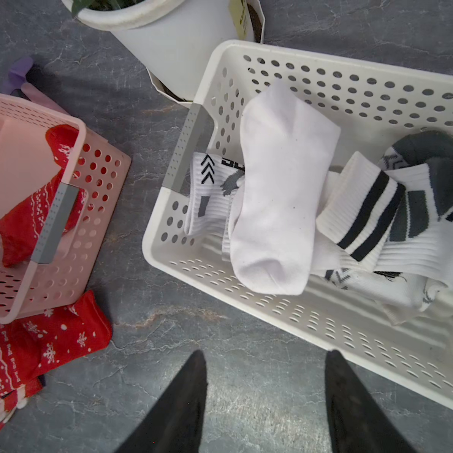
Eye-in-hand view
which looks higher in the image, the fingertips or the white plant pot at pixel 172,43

the white plant pot at pixel 172,43

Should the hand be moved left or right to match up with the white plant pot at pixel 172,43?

left

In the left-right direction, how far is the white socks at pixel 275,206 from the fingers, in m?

0.009 to the right

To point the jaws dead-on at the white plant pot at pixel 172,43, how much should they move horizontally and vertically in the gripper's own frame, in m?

0.083 to the left, 0.119 up

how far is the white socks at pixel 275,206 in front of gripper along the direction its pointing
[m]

0.137

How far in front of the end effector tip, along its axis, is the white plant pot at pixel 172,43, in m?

0.208

